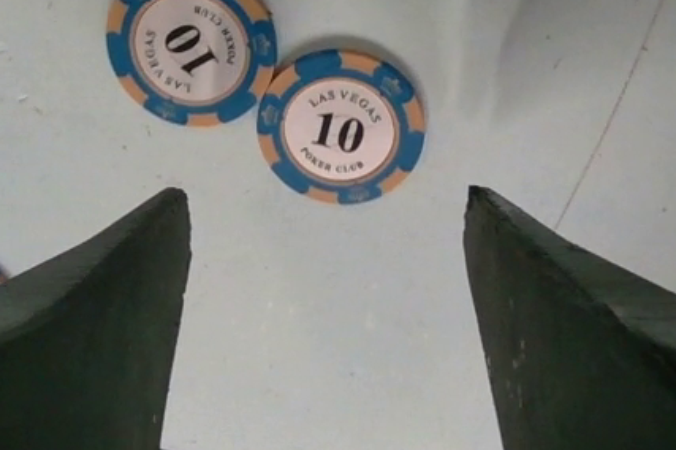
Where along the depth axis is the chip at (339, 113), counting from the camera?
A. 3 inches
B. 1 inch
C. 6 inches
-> C
